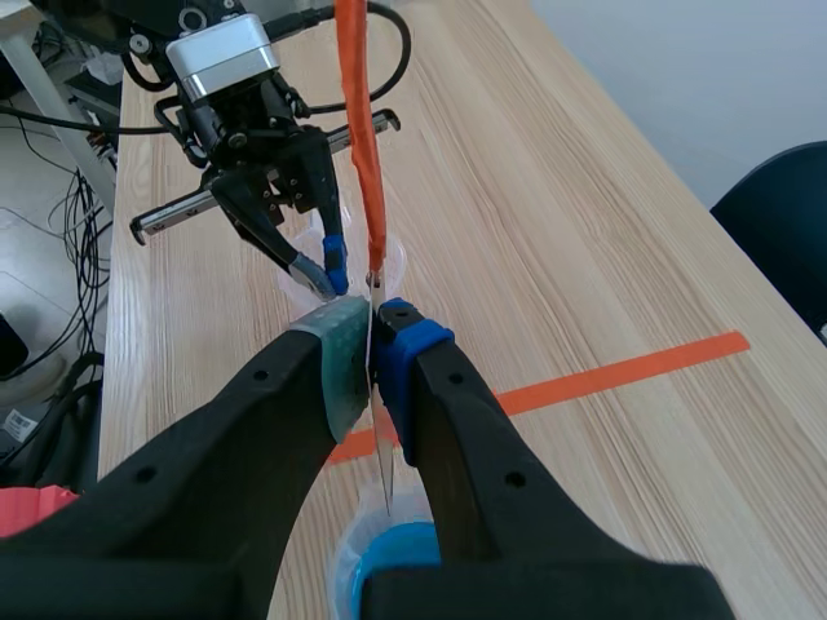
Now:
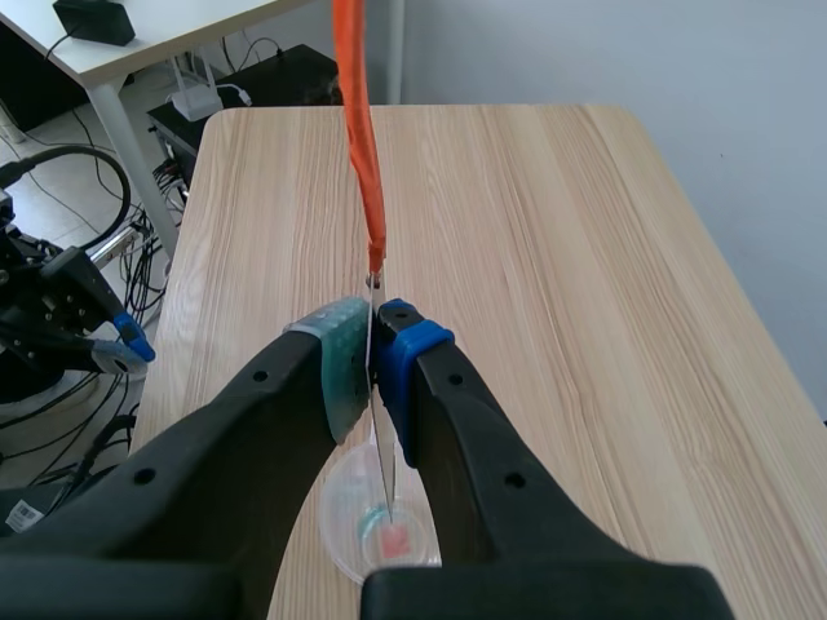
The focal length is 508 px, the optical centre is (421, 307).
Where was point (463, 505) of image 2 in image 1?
on the gripper
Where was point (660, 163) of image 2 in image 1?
[550, 34]
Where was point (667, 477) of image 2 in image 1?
[577, 255]
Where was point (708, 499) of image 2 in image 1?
[612, 265]
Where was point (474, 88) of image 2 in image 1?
hidden
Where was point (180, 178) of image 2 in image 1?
[109, 148]
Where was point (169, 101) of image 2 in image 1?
[85, 69]
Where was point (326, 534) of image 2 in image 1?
hidden
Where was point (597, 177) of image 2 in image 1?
[495, 51]
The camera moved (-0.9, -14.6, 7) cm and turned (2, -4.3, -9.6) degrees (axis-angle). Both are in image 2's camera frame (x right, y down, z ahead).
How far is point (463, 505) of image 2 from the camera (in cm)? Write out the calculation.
Same point in image 1: it moves with the camera, so can't triangulate
Depth by eye ≈ 6.9 cm
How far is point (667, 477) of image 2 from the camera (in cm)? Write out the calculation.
Same point in image 1: (577, 255)
Lens distortion: small
With the camera's turn undone = (577, 255) rotated by (-2, 4.3, 9.6) degrees = (624, 302)
Disparity in y = 302 - 477 = -175 px
Pixels from centre = 302 - 307 = -5 px
Depth = (focal length × move down - pixels from centre × move ahead) / disparity = (508 × (-14.6) - (-5) × 7) / (-175) = (-7416.8 - (-35)) / (-175) = -7381.8 / (-175) = 42.2 cm
